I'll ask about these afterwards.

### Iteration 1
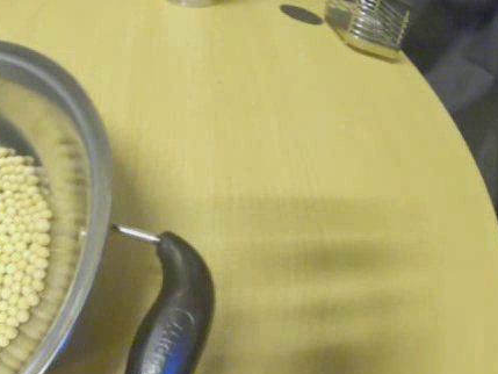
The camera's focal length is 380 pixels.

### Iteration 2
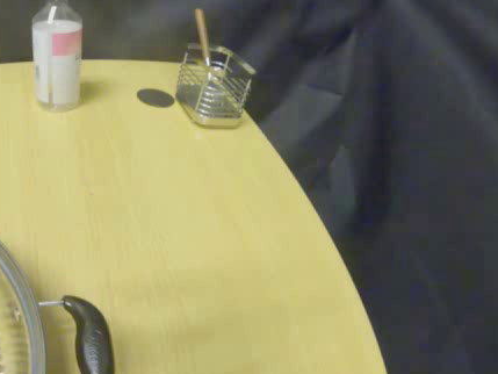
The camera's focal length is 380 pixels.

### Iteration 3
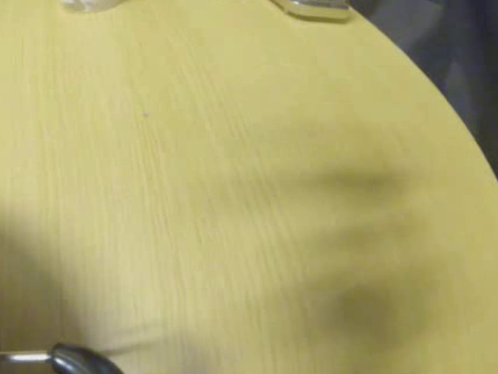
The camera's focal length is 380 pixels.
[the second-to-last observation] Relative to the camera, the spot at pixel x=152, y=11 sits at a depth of 560mm.
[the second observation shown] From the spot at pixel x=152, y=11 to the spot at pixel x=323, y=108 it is 446mm.
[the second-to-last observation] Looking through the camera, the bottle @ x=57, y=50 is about 384mm away.
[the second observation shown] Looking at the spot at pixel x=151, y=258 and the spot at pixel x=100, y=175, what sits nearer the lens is the spot at pixel x=151, y=258.
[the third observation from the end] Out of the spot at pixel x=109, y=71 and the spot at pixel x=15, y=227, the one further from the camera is the spot at pixel x=109, y=71.
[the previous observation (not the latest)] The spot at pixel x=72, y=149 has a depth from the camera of 394mm.
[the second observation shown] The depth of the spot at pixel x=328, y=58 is 786mm.
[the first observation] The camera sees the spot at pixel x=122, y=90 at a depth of 277mm.
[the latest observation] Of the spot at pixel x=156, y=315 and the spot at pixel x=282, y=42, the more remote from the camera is the spot at pixel x=282, y=42.
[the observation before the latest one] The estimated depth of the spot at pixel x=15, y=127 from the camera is 392mm.
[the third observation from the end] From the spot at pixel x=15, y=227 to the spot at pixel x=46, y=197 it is 26mm.
